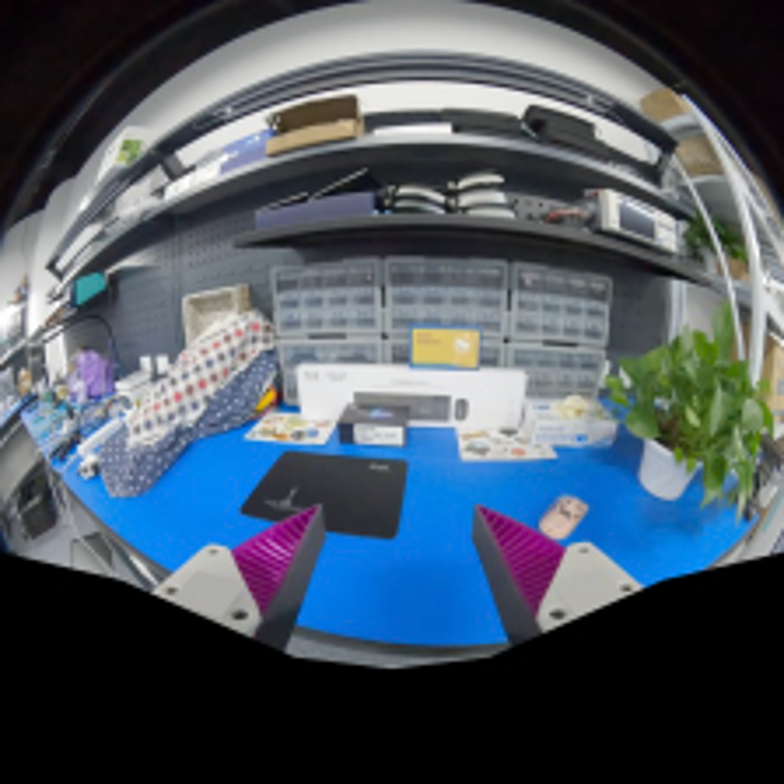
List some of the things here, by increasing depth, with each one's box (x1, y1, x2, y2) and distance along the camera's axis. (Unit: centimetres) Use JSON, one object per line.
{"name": "black mouse pad", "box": [242, 452, 406, 539], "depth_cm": 48.9}
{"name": "cardboard box", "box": [525, 399, 616, 448], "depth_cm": 58.9}
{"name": "clear plastic drawer cabinet", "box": [511, 262, 612, 346], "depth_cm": 63.2}
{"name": "small black box", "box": [340, 402, 410, 448], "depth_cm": 63.2}
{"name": "sticker sheet", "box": [455, 427, 556, 462], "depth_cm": 63.9}
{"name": "yellow box", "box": [410, 326, 480, 368], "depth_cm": 64.8}
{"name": "white keyboard box", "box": [298, 364, 528, 427], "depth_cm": 66.6}
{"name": "clear plastic drawer cabinet", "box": [385, 256, 508, 340], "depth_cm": 66.6}
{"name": "clear plastic drawer cabinet", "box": [508, 343, 606, 399], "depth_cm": 69.4}
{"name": "clear plastic drawer cabinet", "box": [270, 259, 382, 336], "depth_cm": 71.6}
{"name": "clear plastic drawer cabinet", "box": [382, 340, 504, 368], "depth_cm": 72.6}
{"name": "sticker sheet", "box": [245, 410, 336, 444], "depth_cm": 73.5}
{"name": "clear plastic drawer cabinet", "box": [276, 340, 382, 406], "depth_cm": 77.0}

